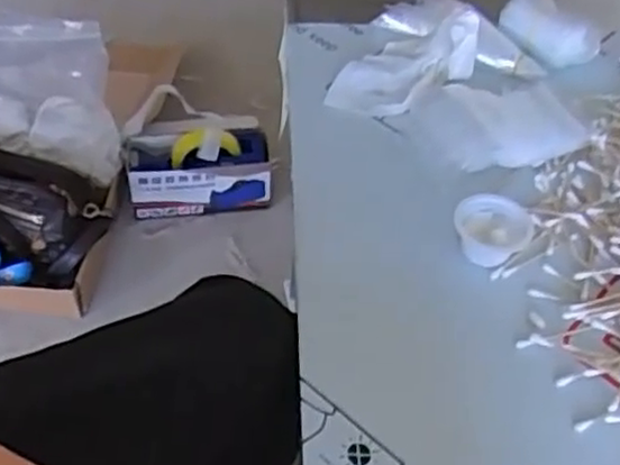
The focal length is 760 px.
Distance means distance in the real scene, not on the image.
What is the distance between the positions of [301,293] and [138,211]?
628 mm

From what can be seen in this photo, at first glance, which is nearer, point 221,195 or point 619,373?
point 619,373

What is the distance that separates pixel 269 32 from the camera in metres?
1.491

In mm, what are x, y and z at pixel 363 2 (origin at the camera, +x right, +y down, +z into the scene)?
(52, -226, 755)

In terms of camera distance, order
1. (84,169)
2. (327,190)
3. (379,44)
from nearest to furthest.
(327,190), (379,44), (84,169)

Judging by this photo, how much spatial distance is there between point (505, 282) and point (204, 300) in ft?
0.687

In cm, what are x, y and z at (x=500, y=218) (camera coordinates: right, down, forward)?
(13.5, -1.0, 54.5)

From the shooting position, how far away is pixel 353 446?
455 millimetres

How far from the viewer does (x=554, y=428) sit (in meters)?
0.470

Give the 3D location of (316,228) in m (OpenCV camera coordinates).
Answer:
(0.005, -0.003, 0.607)

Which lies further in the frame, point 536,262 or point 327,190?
point 327,190

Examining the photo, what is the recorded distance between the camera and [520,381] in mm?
492

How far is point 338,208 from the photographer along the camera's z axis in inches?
23.90

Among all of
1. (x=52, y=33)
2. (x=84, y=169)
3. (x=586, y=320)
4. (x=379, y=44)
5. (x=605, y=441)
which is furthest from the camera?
(x=84, y=169)

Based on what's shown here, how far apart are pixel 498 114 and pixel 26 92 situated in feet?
2.313

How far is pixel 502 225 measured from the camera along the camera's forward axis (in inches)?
21.01

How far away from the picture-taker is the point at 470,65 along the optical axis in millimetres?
646

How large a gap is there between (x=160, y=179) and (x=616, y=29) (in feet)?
2.113

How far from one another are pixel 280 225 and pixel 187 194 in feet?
0.504

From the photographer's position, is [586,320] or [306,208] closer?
[586,320]

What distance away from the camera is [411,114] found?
2.095 ft

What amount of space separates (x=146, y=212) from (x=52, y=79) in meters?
0.239

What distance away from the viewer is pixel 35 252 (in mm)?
1027
